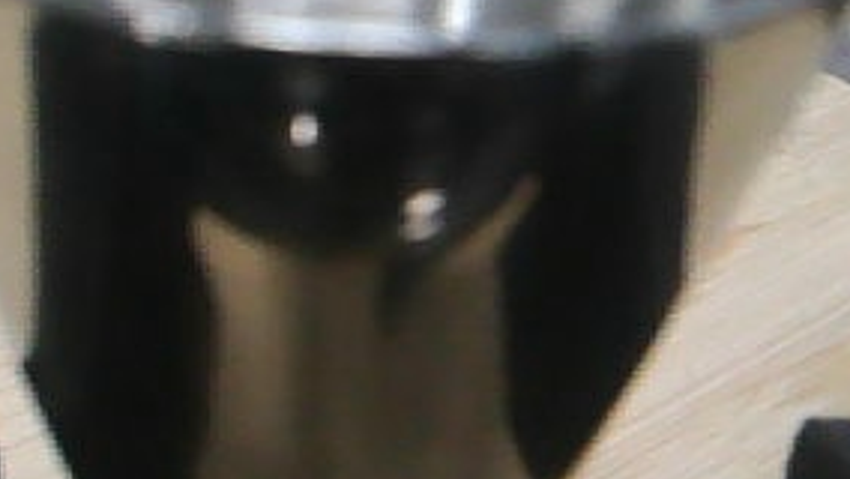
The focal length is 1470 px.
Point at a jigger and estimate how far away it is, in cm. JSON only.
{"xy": [339, 214], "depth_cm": 5.0}
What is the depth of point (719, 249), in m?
0.25
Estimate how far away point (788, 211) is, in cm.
25.9
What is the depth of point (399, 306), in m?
0.05
